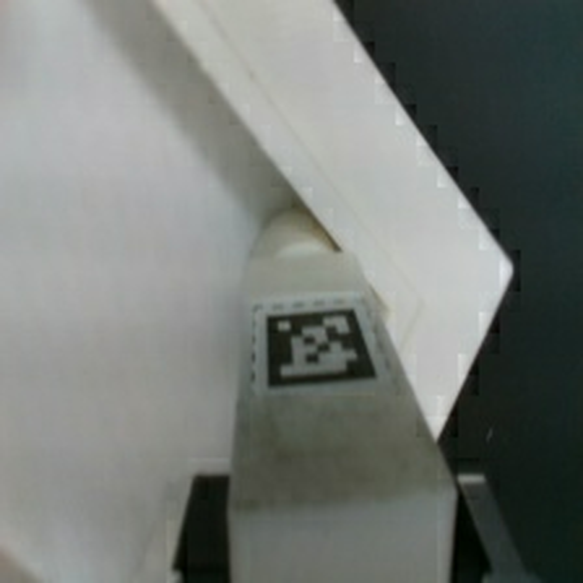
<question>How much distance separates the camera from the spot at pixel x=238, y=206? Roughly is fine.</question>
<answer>about 14 centimetres</answer>
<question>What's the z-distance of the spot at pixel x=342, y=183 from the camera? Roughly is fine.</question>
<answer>about 12 centimetres</answer>
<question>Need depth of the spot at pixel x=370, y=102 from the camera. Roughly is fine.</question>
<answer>about 11 centimetres</answer>
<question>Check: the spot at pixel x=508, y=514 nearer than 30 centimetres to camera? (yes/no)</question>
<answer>yes</answer>
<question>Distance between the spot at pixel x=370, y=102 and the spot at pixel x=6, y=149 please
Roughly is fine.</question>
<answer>about 11 centimetres</answer>
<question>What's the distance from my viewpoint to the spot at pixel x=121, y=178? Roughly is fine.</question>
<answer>about 13 centimetres</answer>
